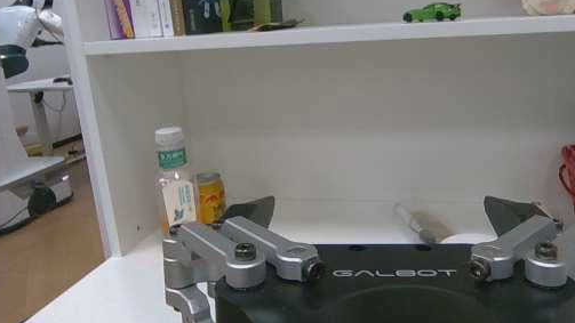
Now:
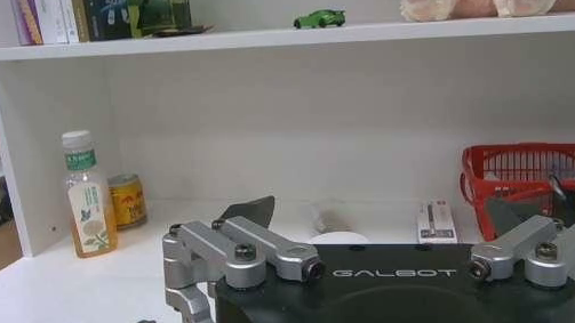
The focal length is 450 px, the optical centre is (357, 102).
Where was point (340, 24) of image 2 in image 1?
[453, 18]
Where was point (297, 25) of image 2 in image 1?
[408, 19]
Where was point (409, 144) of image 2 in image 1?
[499, 143]
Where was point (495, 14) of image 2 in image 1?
out of view
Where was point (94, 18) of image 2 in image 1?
[191, 11]
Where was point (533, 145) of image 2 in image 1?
out of view
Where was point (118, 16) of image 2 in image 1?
[212, 9]
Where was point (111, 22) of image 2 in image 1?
[206, 15]
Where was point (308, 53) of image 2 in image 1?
[395, 48]
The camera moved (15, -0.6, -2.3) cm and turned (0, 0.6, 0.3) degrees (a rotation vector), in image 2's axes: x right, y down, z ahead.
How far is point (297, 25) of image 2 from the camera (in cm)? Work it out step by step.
In image 1: (408, 19)
Lens distortion: small
Without the rotation = (408, 19) rotated by (0, -0.6, -0.3) degrees = (403, 19)
Shift in x = 403 - 297 = 106 px
Pixels from centre = 403 - 357 = 46 px
Depth = (focal length * move right - pixels from centre * move ahead) / shift = (450 * 15 - 46 * (-2.3)) / 106 = (6750 - (-105.8)) / 106 = 6855.8 / 106 = 64.7 cm
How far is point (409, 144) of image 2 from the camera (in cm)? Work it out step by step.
In image 1: (499, 143)
Lens distortion: small
Without the rotation = (499, 143) rotated by (0, -0.6, -0.3) degrees = (494, 142)
Shift in x = 494 - 409 = 85 px
Pixels from centre = 494 - 357 = 137 px
Depth = (focal length * move right - pixels from centre * move ahead) / shift = (450 * 15 - 137 * (-2.3)) / 85 = (6750 - (-315.1)) / 85 = 7065.1 / 85 = 83.1 cm
